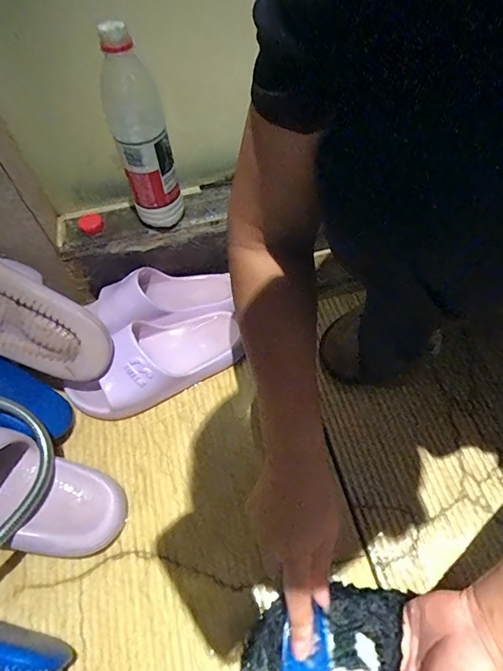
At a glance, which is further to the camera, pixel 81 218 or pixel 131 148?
pixel 81 218

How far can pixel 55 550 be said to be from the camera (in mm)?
421

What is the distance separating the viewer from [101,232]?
0.570 meters

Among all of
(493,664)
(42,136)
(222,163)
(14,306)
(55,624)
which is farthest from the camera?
(222,163)

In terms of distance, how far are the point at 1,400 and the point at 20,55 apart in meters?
0.348

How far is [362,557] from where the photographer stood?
0.437 meters

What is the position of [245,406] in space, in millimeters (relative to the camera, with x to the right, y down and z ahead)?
(-7, 91, 525)

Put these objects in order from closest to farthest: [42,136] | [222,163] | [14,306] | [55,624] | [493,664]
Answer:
[493,664] < [55,624] < [14,306] < [42,136] < [222,163]

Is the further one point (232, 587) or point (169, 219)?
point (169, 219)

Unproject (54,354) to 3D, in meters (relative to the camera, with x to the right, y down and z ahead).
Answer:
(-0.232, 0.023, 0.492)

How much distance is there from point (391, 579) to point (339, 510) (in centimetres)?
8.2

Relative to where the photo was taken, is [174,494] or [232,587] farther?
[174,494]

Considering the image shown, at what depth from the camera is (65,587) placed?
44.0 centimetres

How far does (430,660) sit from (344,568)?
0.132 metres

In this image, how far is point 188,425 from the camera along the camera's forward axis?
0.528 m

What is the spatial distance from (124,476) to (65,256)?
296 mm

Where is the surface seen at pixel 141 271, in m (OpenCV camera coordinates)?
(-0.159, -0.092, 0.605)

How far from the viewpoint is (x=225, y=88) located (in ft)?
1.796

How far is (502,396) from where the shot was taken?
504mm

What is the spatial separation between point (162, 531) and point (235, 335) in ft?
0.833

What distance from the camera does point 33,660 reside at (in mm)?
358

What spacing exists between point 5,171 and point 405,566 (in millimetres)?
628

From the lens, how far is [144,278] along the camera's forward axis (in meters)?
0.626
